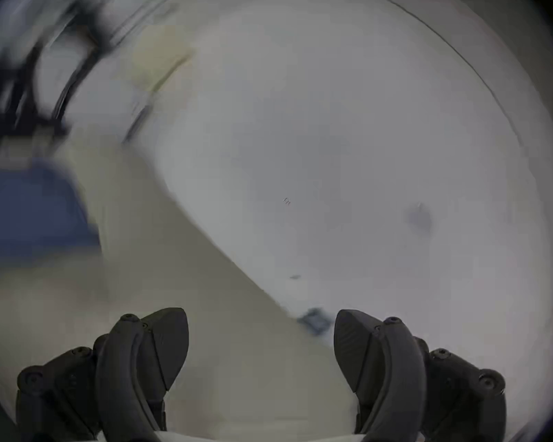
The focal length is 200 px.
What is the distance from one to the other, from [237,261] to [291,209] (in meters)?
0.444

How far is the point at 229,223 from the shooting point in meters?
1.170

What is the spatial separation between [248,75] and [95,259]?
4.468 ft

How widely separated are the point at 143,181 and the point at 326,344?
144.6 centimetres

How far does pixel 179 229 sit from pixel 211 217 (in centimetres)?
29.8

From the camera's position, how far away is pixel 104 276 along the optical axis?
15.19 inches

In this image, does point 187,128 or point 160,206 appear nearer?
point 160,206

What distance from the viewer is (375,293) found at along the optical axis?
3.440 ft

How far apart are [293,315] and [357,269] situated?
0.465m

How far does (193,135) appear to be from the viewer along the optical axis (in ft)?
3.885

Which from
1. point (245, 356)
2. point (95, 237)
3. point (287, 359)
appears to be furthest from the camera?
point (287, 359)

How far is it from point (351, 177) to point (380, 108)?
0.502 metres

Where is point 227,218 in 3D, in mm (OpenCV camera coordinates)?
(-301, -16, 1171)

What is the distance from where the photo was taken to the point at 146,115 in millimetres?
1220

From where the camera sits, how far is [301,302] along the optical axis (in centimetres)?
112.8

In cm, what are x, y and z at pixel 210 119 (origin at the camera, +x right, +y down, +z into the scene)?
(-43.4, -69.0, 115.8)

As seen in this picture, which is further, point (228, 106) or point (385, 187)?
point (228, 106)

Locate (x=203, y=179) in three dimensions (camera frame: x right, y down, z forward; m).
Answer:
(-0.470, -0.268, 1.186)

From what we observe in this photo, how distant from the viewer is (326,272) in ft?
3.591

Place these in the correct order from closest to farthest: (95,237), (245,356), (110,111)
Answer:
(95,237)
(245,356)
(110,111)

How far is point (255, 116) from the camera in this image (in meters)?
1.108

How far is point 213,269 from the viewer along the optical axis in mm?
878
